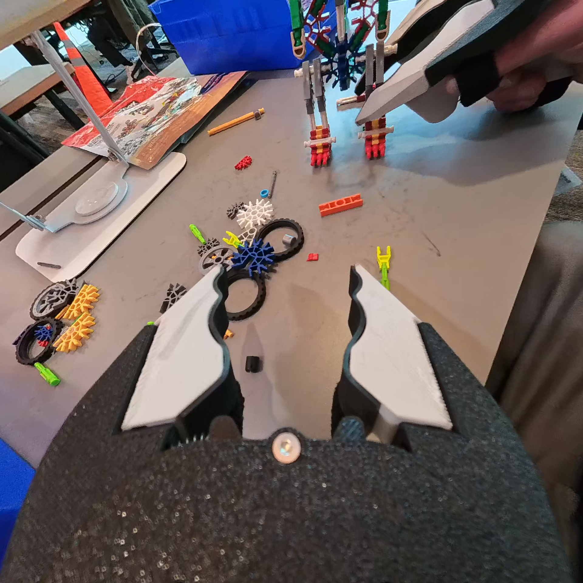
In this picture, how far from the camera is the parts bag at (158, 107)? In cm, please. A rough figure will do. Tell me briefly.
The depth of the parts bag at (158, 107) is 44 cm.
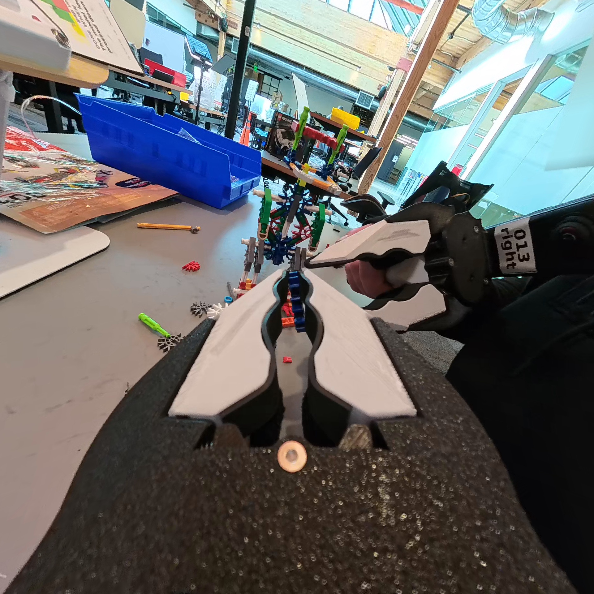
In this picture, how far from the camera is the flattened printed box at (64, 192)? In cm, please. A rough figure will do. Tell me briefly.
The depth of the flattened printed box at (64, 192) is 33 cm.
